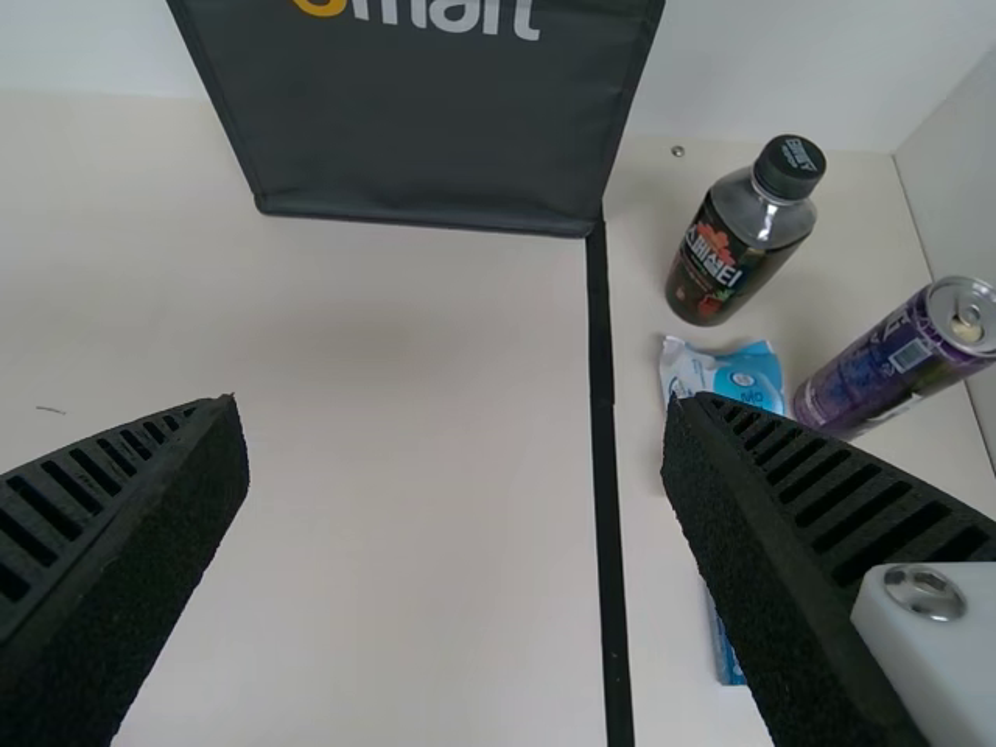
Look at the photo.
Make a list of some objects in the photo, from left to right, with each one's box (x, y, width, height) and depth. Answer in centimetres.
black fabric bag: [168, 0, 497, 237]; 42.9 cm
blue white plastic package: [660, 336, 124, 349]; 43.2 cm
dark plastic bottle: [666, 135, 160, 190]; 40.3 cm
purple beverage can: [792, 277, 204, 162]; 35.1 cm

